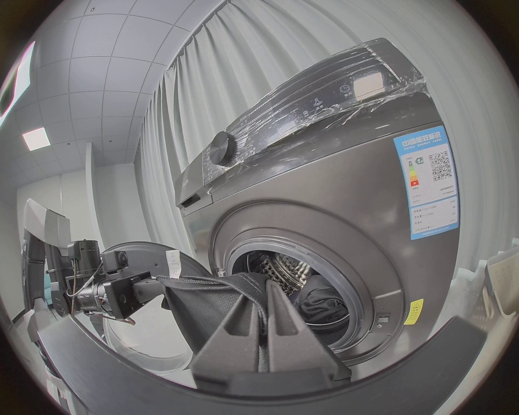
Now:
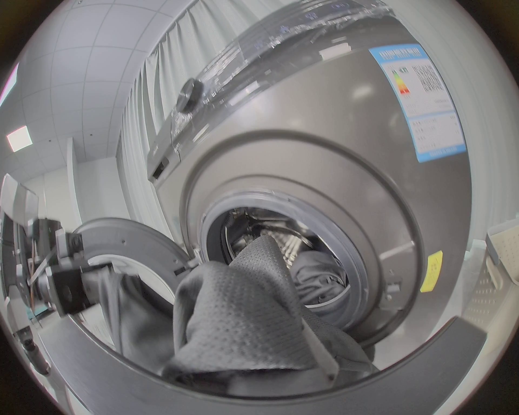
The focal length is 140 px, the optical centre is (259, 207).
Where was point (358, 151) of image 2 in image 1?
[363, 227]
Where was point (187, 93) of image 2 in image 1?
[222, 146]
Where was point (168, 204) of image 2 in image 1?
[196, 231]
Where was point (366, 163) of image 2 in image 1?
[368, 236]
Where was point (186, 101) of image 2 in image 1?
[221, 155]
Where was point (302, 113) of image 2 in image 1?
[323, 192]
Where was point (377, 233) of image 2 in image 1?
[371, 281]
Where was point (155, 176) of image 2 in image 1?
[184, 204]
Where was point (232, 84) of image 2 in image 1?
[265, 152]
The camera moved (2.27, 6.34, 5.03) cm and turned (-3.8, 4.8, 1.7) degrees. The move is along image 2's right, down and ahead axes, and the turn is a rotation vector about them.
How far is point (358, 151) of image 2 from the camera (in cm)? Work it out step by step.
Same point in image 1: (363, 227)
Lens distortion: too large to triangulate
Depth ≈ 11.0 cm
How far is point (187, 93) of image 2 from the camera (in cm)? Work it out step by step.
Same point in image 1: (222, 146)
Lens distortion: too large to triangulate
Depth ≈ 17.2 cm
